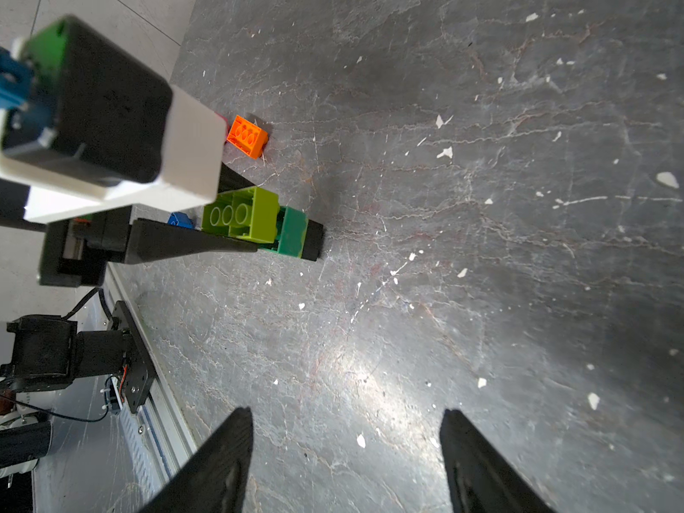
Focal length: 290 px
Need the vertical delta between the gripper's pointing axis and the partial carrot at pixel (266,222) in end-effector coordinates.
1.9 cm up.
Approach-axis distance from fingertips to the partial carrot at pixel (266,222), please.
About 12.6 cm.
hmm, the partial carrot at pixel (266,222)... left of my hand or right?
Left.
